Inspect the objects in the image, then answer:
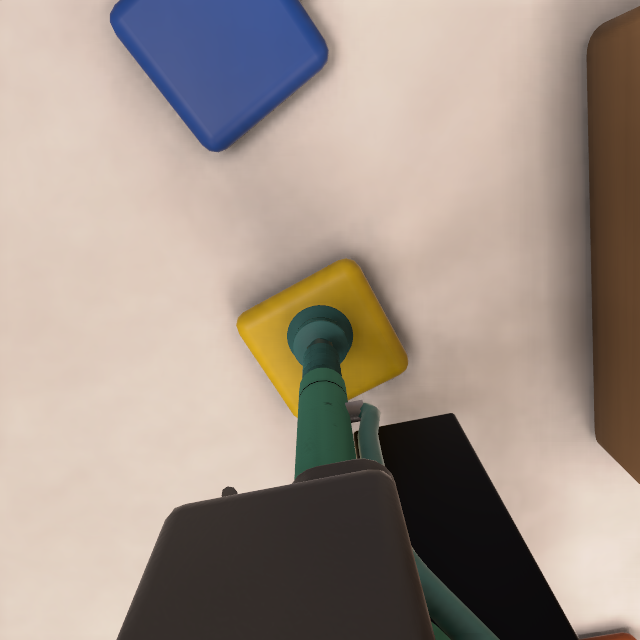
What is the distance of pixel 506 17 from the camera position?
0.20 m

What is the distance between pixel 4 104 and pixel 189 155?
85 mm

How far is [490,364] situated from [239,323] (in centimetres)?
13.9

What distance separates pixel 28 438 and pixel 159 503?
85 millimetres

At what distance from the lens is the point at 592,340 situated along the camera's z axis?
0.837ft

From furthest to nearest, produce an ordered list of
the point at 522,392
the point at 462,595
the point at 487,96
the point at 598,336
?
the point at 522,392 → the point at 598,336 → the point at 487,96 → the point at 462,595

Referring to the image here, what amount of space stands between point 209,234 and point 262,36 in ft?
0.30

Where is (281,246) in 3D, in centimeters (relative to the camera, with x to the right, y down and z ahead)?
(-1.9, -3.7, 23.6)

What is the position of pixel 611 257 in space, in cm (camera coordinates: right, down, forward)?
(13.6, -2.9, 21.8)

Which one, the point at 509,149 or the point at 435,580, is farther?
the point at 509,149

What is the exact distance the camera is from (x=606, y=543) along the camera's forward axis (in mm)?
302

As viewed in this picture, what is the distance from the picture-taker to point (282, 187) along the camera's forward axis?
0.744 feet

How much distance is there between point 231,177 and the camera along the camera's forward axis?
22.5 centimetres

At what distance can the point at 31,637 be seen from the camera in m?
0.32

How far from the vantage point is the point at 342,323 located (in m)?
0.23

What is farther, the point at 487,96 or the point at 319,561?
the point at 487,96

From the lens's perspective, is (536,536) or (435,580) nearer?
(435,580)

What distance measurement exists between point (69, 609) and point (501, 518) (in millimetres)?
305

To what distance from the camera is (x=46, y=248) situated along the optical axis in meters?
0.23

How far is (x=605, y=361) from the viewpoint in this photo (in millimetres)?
242

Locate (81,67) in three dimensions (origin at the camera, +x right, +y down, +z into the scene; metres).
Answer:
(-0.107, -0.113, 0.209)

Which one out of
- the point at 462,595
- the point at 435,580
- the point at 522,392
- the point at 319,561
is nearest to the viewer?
the point at 319,561

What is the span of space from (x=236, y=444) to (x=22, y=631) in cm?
21.4
